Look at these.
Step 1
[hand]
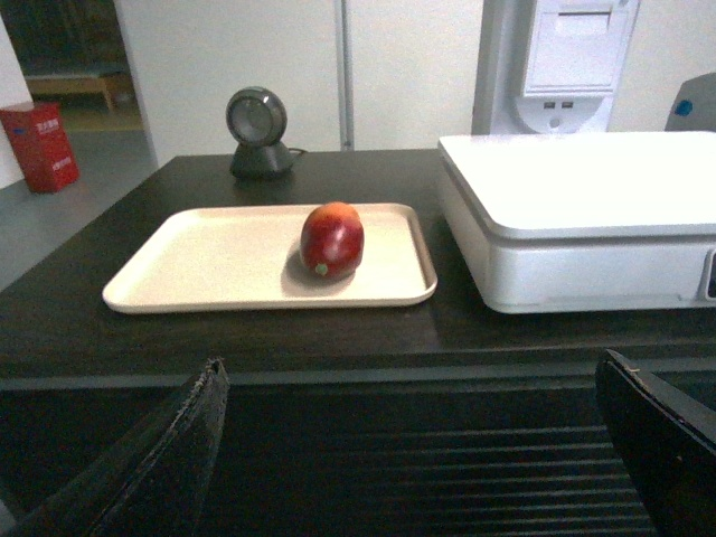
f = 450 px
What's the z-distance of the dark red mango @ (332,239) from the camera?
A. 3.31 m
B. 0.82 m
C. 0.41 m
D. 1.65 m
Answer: C
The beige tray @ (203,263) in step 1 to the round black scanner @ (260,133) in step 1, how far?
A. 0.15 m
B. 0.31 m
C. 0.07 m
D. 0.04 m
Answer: B
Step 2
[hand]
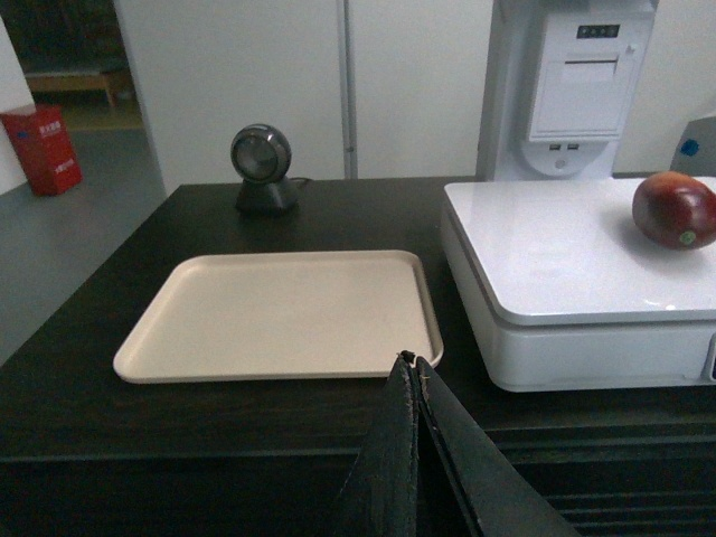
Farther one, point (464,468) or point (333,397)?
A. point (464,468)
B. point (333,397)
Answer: B
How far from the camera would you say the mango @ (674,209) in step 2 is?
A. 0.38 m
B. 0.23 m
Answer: A
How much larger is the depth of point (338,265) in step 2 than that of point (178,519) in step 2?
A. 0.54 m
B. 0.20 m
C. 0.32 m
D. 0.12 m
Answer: B
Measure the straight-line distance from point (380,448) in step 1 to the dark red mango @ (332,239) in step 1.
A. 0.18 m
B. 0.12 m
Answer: A
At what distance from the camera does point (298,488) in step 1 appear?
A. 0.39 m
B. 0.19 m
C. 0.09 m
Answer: A
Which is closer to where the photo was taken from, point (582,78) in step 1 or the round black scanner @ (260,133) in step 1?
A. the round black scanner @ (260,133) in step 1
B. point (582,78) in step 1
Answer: B
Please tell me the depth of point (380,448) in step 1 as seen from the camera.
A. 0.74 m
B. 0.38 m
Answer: B
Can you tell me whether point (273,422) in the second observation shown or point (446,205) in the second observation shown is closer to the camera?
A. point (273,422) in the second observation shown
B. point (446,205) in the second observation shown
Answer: A
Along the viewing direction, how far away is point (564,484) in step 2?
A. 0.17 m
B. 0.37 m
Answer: B
